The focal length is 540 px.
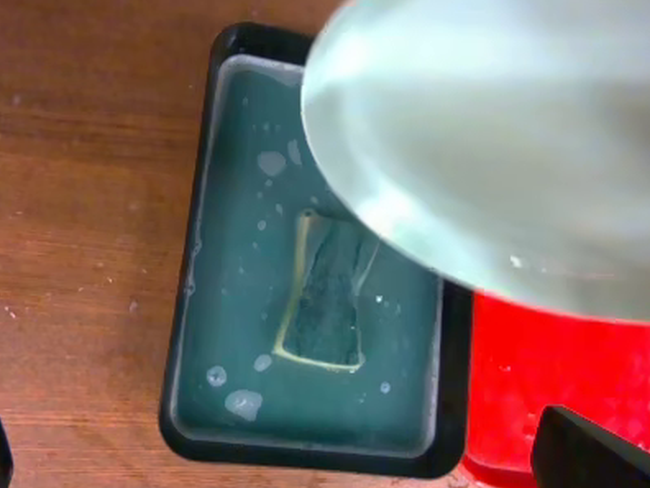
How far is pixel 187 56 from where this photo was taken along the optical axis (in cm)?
36.8

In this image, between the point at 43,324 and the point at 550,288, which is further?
the point at 43,324

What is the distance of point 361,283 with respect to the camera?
0.36 metres

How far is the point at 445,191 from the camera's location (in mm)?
235

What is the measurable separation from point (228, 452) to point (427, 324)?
157mm

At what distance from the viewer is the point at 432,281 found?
0.38 metres

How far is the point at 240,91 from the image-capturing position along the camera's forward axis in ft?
1.20

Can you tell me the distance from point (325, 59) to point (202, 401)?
0.23 metres

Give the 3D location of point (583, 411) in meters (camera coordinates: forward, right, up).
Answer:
(0.398, 0.185, -0.121)

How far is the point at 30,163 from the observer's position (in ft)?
1.07

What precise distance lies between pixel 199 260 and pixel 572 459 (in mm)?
281

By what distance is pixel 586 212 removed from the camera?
0.763 feet

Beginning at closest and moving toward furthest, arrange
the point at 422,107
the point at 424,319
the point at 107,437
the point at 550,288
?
the point at 422,107
the point at 550,288
the point at 107,437
the point at 424,319

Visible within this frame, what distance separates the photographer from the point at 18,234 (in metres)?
0.32

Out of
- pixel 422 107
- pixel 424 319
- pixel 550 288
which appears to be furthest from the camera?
pixel 424 319

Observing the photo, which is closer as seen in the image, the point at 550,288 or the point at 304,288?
the point at 550,288

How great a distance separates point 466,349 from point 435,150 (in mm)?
185

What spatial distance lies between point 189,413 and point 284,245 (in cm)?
12.3

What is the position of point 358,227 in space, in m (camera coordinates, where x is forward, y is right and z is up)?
(0.366, 0.022, 0.011)

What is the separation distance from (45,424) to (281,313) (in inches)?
6.26

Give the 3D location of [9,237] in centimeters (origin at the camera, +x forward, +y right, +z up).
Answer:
(31.5, -19.7, 0.4)

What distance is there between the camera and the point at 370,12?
6.66 inches

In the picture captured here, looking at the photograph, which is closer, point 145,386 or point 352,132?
point 352,132
